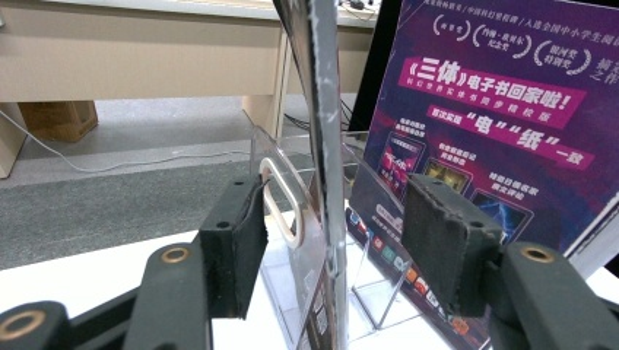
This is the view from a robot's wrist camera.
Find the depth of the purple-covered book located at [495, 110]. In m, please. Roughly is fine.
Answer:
0.2 metres
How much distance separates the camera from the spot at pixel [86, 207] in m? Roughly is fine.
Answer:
1.2 metres
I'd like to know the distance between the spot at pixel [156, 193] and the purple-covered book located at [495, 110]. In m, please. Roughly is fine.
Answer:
1.4 metres
